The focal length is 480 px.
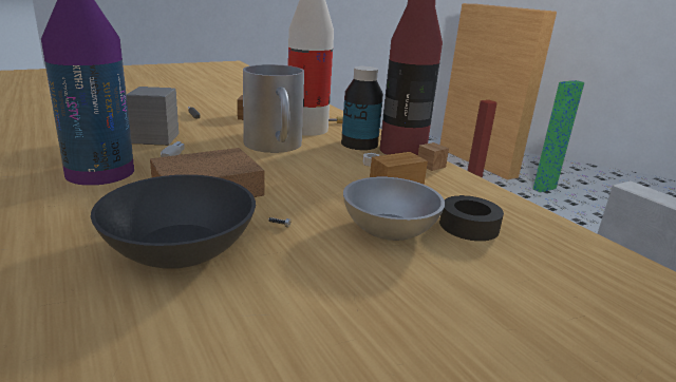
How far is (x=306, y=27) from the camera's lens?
1.991 feet

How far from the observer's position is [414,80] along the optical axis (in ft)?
1.846

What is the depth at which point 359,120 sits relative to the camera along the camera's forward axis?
606 mm

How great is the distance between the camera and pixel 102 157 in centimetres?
46.6

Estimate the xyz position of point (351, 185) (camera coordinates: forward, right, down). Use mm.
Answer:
(434, 12, -5)

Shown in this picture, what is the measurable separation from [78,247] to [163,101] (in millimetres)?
253

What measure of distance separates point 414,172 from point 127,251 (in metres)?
0.305

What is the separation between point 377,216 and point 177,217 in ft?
0.557

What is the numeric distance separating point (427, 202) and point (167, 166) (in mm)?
248

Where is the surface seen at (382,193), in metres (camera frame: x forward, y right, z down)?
(0.456, 0.042, 0.002)

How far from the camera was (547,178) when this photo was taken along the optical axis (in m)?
2.569

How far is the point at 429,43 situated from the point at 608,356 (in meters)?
0.365

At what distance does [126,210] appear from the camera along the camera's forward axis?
1.252ft

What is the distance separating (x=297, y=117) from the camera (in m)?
0.592

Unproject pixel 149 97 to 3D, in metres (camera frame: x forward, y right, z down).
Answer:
(0.567, -0.227, -0.113)

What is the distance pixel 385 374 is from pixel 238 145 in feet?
1.323

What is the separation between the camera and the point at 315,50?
0.617 m

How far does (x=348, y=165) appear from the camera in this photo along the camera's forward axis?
1.871ft
